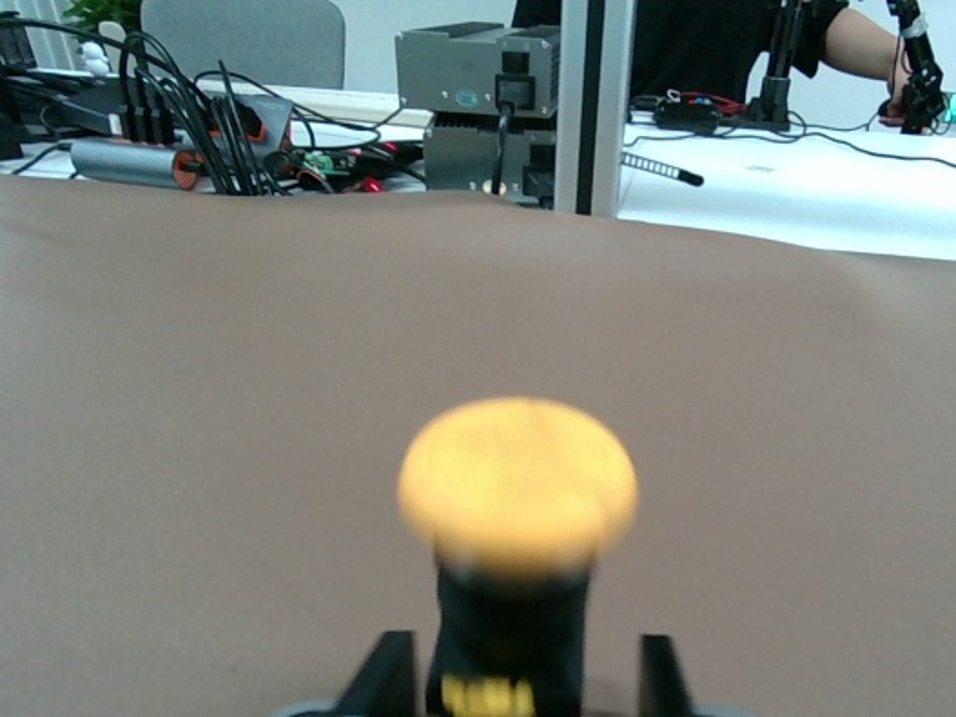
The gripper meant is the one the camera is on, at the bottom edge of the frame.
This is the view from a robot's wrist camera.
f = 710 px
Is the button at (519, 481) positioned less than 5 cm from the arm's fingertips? No
